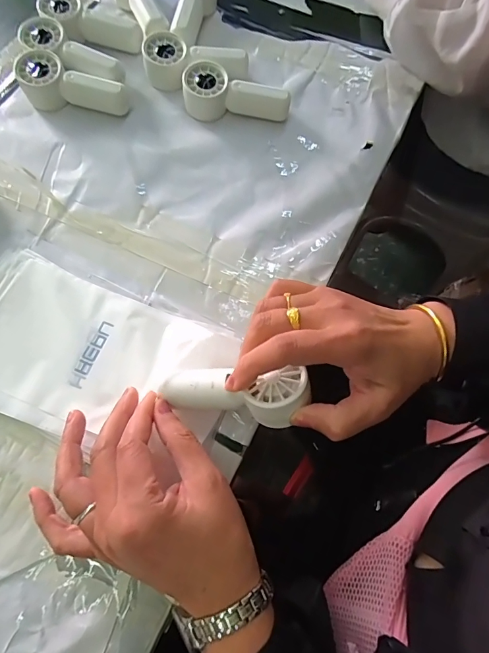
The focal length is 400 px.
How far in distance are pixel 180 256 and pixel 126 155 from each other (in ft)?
0.414

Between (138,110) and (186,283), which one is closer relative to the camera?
(186,283)

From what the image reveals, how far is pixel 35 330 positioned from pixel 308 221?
0.866 ft

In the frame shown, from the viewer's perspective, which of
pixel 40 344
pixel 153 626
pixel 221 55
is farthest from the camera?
pixel 221 55

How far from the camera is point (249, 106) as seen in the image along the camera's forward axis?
419mm

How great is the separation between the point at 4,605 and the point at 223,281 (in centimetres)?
28.3

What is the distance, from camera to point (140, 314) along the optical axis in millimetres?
340

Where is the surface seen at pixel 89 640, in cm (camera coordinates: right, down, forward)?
(-10.2, 20.6, 26.2)

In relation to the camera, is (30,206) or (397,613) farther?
(30,206)

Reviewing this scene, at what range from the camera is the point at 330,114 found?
44.1 cm

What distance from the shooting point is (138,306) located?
0.342 meters

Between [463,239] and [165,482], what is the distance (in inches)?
28.81

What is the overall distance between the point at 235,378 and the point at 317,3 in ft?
1.702

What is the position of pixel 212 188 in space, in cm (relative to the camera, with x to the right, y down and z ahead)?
(-3.2, -13.6, 39.6)

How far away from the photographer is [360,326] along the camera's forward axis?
0.842 feet

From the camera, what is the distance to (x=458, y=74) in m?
0.435

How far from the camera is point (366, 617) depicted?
30.5cm

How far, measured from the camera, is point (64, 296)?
346mm

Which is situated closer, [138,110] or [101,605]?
[101,605]

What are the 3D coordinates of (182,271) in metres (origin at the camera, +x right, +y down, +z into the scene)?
(-0.057, -0.050, 0.364)

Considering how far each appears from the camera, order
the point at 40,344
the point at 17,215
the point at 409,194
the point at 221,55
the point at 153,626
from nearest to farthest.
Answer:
the point at 153,626, the point at 40,344, the point at 17,215, the point at 221,55, the point at 409,194

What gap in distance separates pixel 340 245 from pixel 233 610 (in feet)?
0.981

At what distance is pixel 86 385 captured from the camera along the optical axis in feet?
1.045
